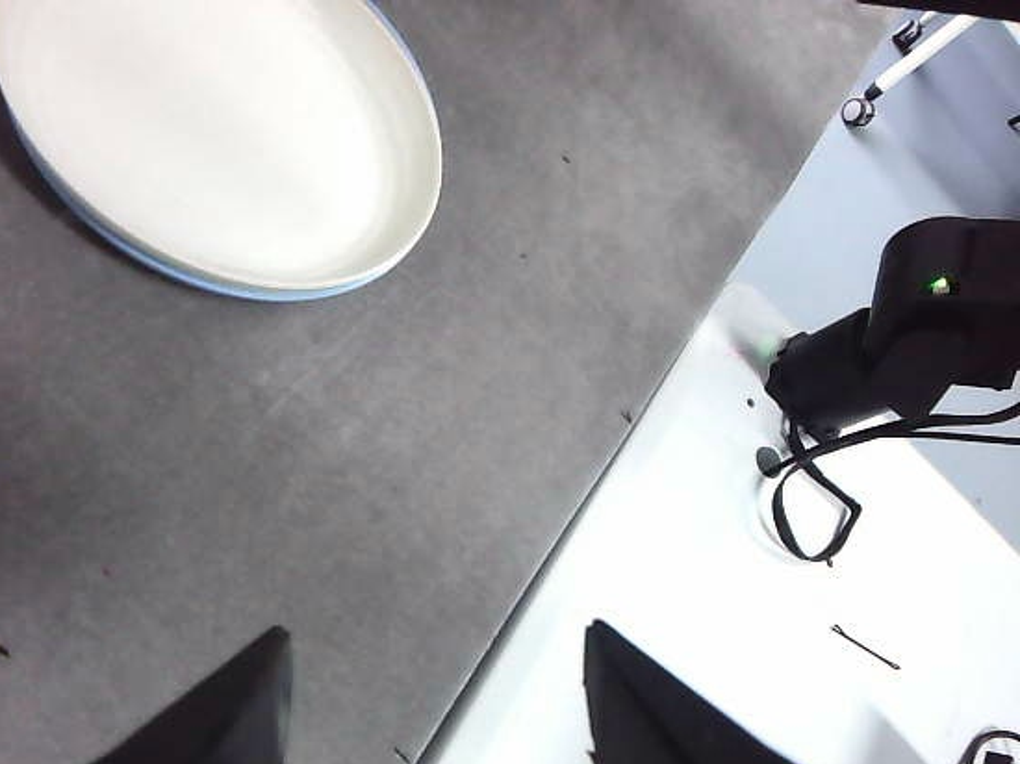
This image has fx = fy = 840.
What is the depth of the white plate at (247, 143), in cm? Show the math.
True size ≈ 19.2 cm
Edges: (28, 150), (440, 150)
Size in pixels = 440 - 28 = 412 px
Distance from the camera = focal length · true size / size in pixels = 840 · 19.2 / 412 = 39.1 cm
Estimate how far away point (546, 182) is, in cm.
49.3
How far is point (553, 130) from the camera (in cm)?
50.9
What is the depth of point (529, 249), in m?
0.472
